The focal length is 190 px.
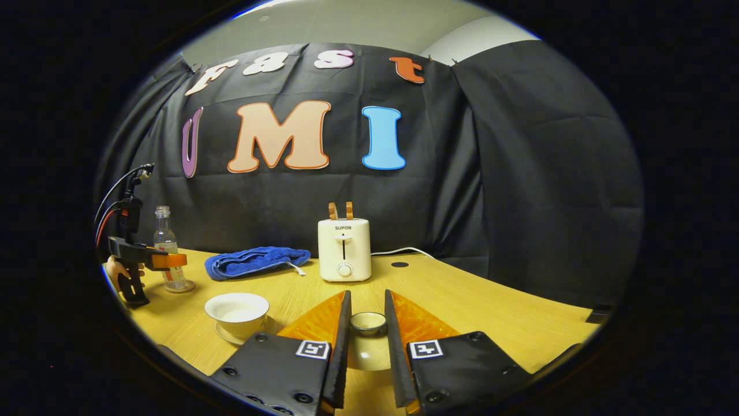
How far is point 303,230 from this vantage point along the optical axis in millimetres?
645

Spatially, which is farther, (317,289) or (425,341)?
(317,289)

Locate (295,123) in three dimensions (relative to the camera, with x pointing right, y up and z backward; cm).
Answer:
(-28.2, 38.2, -58.7)

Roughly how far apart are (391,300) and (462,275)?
1.319ft

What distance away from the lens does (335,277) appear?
43.4cm

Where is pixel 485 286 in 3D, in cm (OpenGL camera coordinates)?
(26.0, -19.0, -32.9)

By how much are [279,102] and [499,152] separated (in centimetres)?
91.6

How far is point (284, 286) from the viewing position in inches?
15.40

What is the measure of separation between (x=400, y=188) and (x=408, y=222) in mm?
148

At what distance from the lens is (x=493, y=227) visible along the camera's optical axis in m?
0.624

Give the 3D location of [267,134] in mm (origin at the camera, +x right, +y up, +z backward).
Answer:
(-383, 331, -561)

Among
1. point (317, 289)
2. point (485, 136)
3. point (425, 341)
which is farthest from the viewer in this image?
point (485, 136)

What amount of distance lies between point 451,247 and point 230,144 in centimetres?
102.0

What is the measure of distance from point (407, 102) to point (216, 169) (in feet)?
2.852

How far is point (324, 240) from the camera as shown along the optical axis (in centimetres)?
44.1

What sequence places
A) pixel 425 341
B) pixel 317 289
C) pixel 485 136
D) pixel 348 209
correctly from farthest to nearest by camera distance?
1. pixel 485 136
2. pixel 348 209
3. pixel 317 289
4. pixel 425 341

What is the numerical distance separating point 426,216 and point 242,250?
74.9 cm

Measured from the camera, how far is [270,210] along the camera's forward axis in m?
0.606

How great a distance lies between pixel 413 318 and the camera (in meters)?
0.097

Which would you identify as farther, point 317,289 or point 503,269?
point 503,269

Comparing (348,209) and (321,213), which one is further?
(321,213)

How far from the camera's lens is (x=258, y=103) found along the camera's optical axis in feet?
1.748

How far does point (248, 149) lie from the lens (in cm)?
54.7
